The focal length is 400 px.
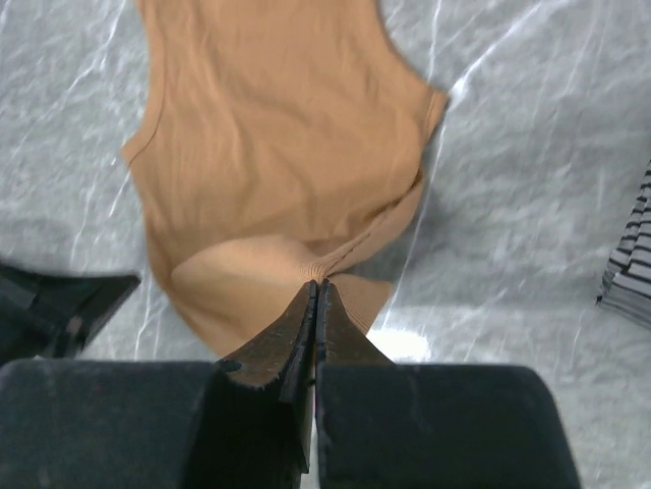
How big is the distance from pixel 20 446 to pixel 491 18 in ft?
1.23

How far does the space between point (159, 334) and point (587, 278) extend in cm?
44.4

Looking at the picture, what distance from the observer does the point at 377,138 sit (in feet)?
1.17

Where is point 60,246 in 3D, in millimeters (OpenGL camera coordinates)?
(-370, -4, -536)

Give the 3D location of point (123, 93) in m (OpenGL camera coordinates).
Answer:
(-0.251, 0.178, -0.473)

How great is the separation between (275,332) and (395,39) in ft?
1.07

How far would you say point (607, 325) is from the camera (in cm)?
29.6

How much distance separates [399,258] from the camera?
355 mm

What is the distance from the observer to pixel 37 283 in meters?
0.34

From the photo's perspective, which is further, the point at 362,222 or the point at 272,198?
the point at 272,198

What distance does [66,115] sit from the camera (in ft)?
1.69

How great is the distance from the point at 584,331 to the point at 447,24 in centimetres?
26.6

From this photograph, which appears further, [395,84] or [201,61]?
[201,61]

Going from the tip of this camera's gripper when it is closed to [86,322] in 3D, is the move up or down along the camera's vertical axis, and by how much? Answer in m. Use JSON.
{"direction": "down", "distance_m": 0.051}

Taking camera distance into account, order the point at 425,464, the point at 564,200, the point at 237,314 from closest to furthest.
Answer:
the point at 425,464 < the point at 564,200 < the point at 237,314

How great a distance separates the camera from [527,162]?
31.0cm

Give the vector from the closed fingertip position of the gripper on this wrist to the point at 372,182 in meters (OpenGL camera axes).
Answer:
(0.040, 0.072, -0.210)

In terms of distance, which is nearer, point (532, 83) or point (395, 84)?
point (532, 83)

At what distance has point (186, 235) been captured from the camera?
1.467 feet

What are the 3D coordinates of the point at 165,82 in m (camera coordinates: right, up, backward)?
(-0.189, 0.181, -0.446)

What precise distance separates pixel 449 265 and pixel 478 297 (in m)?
0.04

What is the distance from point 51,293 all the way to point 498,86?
0.41m

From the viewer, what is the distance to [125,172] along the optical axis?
480mm

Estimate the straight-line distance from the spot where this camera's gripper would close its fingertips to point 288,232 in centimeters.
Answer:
25.3

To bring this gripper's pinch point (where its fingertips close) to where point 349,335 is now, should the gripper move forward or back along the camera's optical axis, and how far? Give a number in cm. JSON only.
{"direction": "back", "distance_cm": 5.6}

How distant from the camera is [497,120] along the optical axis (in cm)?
31.6

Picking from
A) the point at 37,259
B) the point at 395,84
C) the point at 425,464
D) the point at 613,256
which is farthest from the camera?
the point at 37,259
